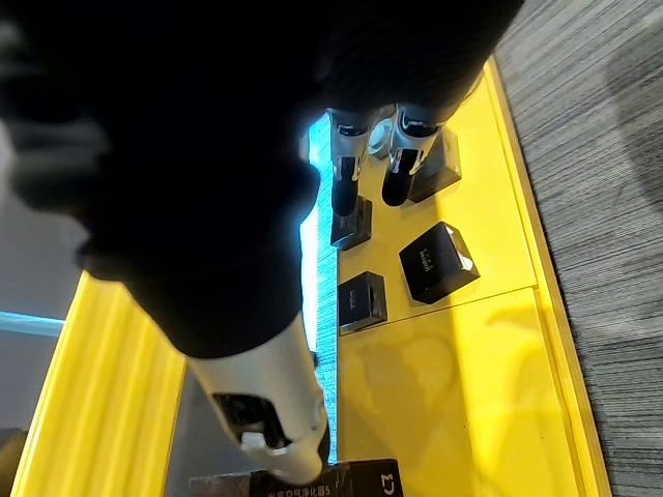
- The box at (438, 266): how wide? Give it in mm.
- Maybe 104 millimetres.
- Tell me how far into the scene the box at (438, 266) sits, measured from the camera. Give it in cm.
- Depth: 49.8 centimetres.
